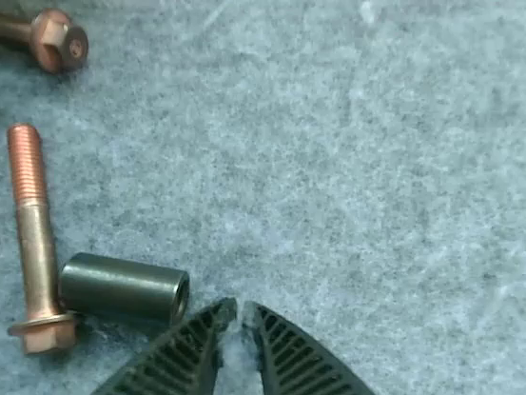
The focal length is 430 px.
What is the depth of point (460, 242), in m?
0.14
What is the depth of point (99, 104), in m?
0.15
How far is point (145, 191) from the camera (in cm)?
14.3
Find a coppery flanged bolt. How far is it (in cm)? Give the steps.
Pixel: (48, 328)
Opposite edges: (40, 154), (41, 351)
Span in pixels = √((41 − 40)² + (351 − 154)²) = 197 px
Actual span ≈ 6.3 cm
Distance = focal length × actual span / span in pixels = 430 × 6.3 / 197 = 13.8 cm
